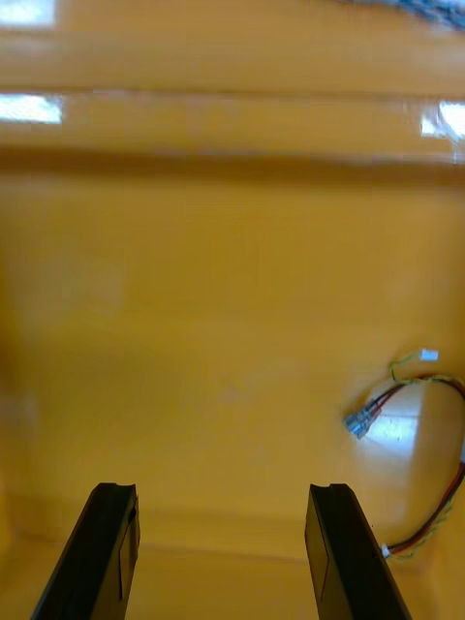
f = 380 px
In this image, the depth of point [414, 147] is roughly 16.7 cm.
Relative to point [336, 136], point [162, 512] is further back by 9.7 cm.
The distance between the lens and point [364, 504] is 25.0 cm.
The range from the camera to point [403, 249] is 18.5 cm.
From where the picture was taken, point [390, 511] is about 25.1 cm away.
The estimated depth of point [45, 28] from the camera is 15.9 cm.
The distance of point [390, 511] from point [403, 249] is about 17.7 cm.
